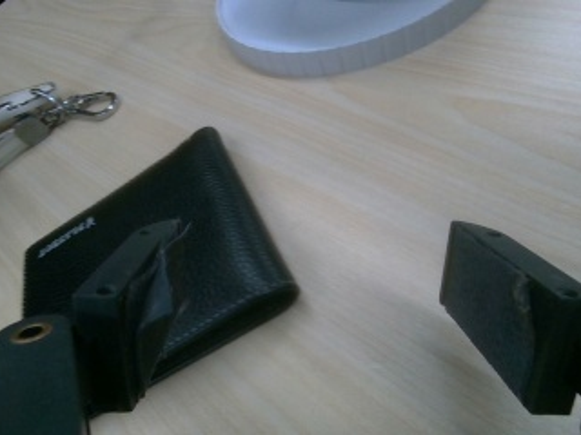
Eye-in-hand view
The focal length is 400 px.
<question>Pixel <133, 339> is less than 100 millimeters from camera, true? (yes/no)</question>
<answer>Yes</answer>
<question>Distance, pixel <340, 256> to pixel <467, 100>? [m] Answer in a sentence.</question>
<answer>Measured point to point, pixel <340, 256> and pixel <467, 100> are 0.089 meters apart.</answer>
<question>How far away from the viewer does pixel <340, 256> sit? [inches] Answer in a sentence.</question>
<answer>The z-distance from the camera to pixel <340, 256> is 6.0 inches.</answer>
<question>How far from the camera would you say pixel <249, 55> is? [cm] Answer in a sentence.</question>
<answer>Looking through the camera, pixel <249, 55> is about 22.3 centimeters away.</answer>
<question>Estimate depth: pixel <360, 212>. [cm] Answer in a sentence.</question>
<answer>Seen from the camera, pixel <360, 212> lies at a depth of 15.9 centimeters.</answer>
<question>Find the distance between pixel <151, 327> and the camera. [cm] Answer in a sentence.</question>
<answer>Relative to the camera, pixel <151, 327> sits at a depth of 7.2 centimeters.</answer>
